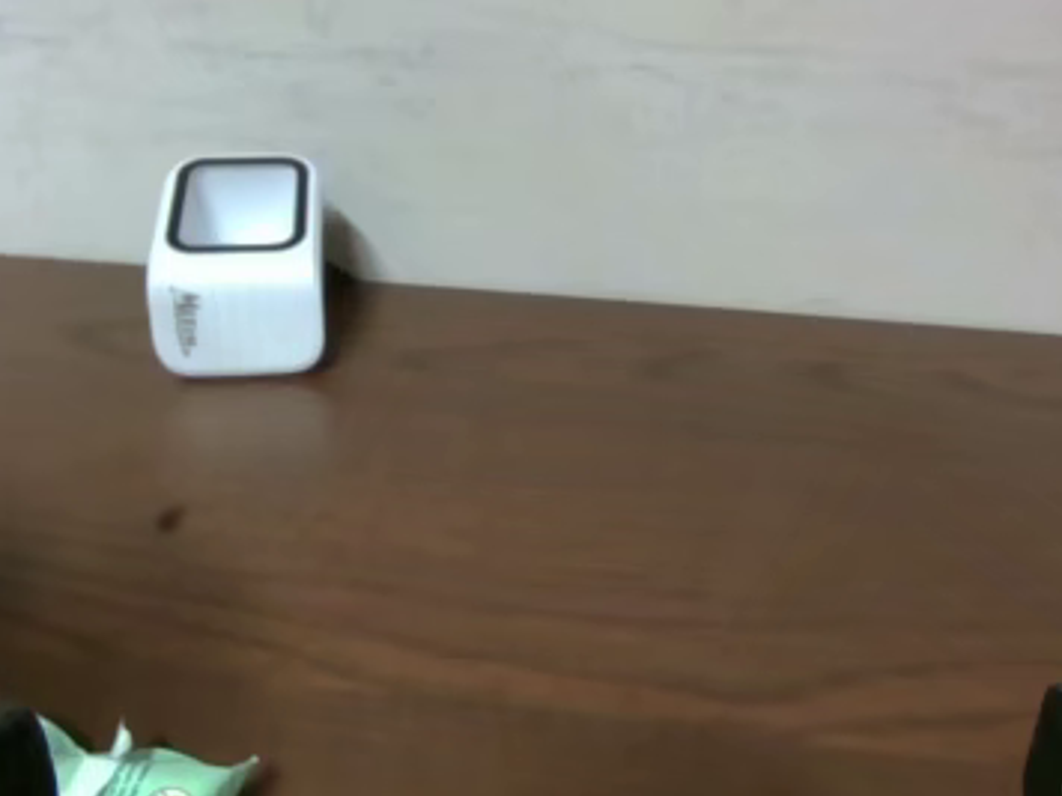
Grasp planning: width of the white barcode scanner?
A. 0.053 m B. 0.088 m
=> B
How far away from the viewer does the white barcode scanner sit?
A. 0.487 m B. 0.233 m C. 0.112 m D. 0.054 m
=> A
